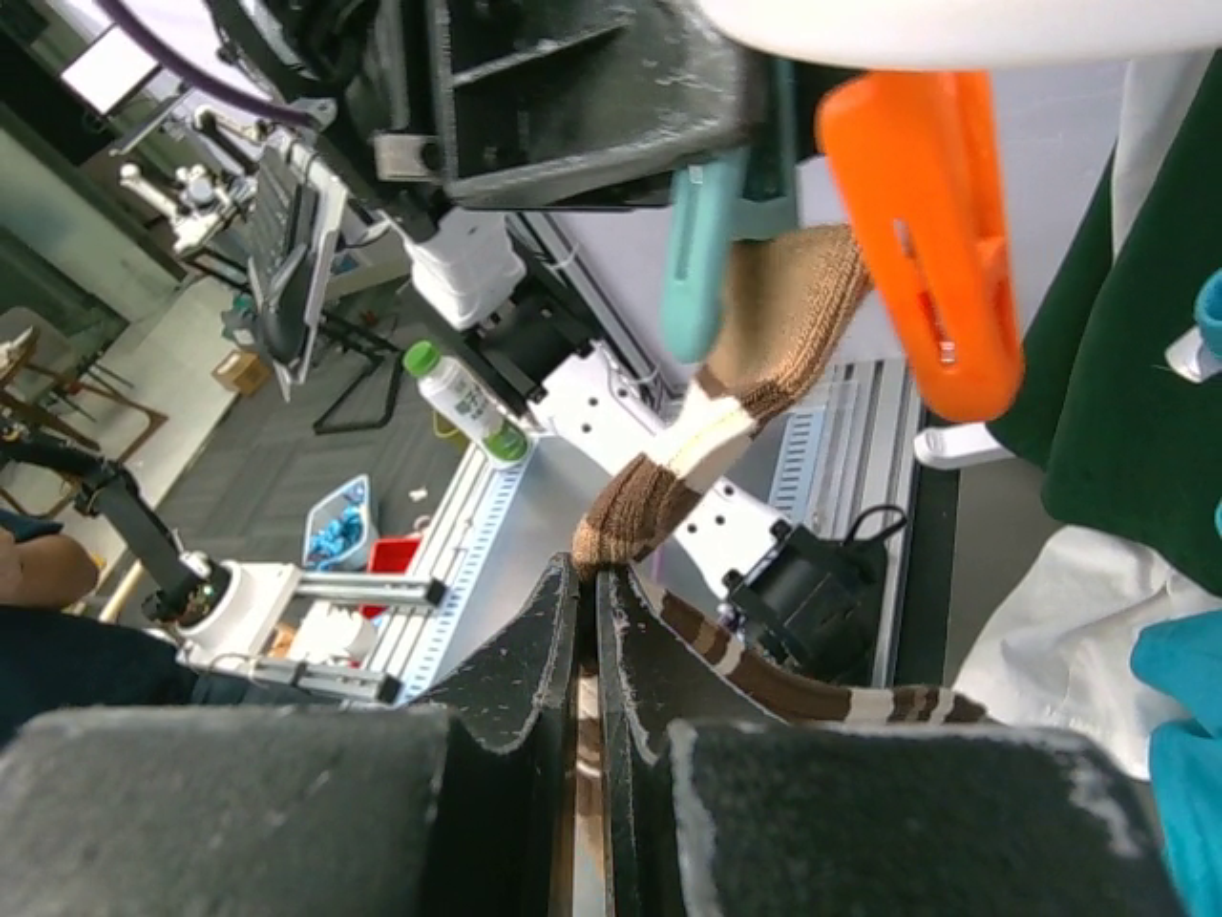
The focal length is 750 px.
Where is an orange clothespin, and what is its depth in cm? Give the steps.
Position in the image: (905, 138)
Endpoints: (864, 254), (1004, 237)
Size in pixels = sqrt((1004 - 864)^2 + (254 - 237)^2) = 141 px
Real size ≈ 1.9 cm
Depth = focal length * real size / size in pixels = 750 * 1.9 / 141 = 10.1 cm
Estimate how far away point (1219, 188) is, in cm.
29.5
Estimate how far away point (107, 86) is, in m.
3.017
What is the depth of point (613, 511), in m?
0.132
